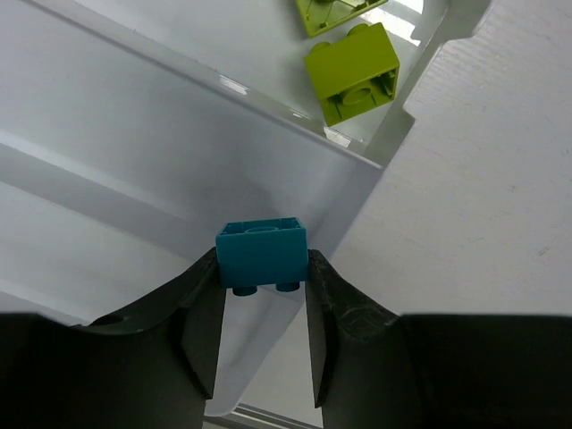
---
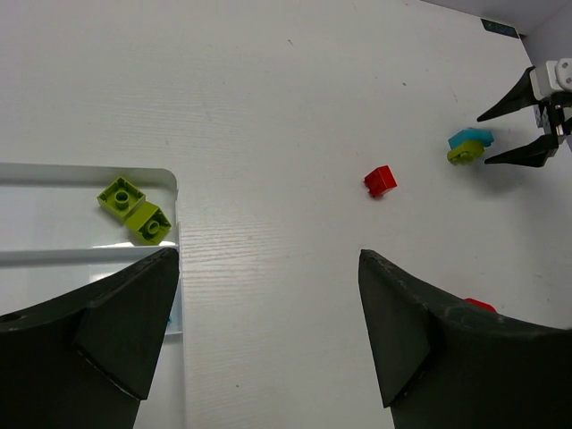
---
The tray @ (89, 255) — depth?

33.3 centimeters

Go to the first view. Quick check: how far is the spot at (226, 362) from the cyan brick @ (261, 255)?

15.4 centimeters

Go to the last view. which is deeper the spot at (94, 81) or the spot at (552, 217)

the spot at (552, 217)

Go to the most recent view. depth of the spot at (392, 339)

10.2 centimeters

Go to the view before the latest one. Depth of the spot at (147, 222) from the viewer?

19.8 centimeters

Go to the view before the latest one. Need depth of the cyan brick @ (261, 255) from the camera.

12.5 centimeters

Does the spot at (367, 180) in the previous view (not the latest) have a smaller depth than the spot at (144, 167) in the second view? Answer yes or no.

yes

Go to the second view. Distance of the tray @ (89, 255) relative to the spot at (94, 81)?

20.4 centimeters

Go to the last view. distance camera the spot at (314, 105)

50.0 centimeters

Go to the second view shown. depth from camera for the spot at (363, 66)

56.3 centimeters

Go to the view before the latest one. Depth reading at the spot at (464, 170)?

18.3 centimeters

